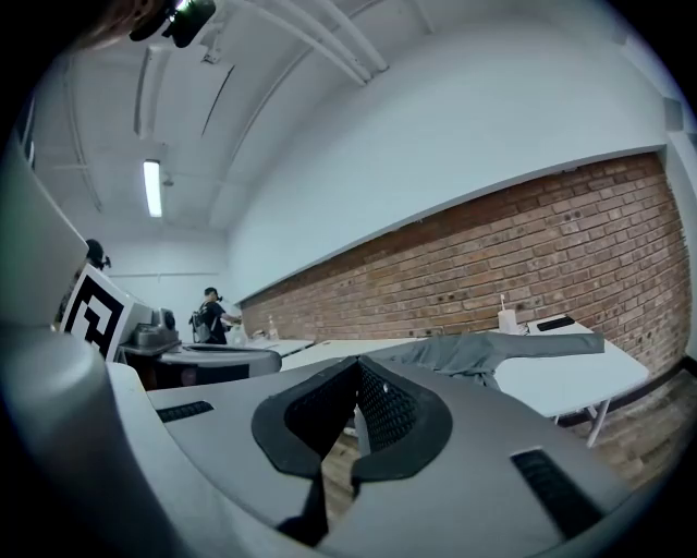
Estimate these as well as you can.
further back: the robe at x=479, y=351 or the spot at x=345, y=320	The spot at x=345, y=320
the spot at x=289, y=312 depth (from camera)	176.4 cm
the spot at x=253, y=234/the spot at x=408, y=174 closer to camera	The spot at x=408, y=174
